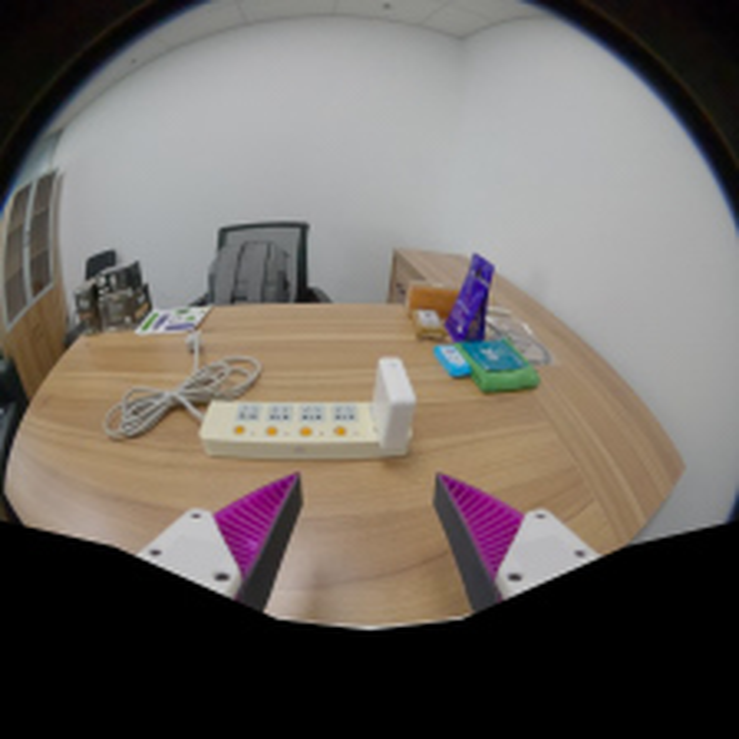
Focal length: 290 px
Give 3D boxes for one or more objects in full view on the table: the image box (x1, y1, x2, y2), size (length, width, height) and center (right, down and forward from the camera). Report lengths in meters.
white power strip: [201, 360, 416, 459], [0.247, 0.080, 0.113], [-0.083, 0.051, 0.322] m

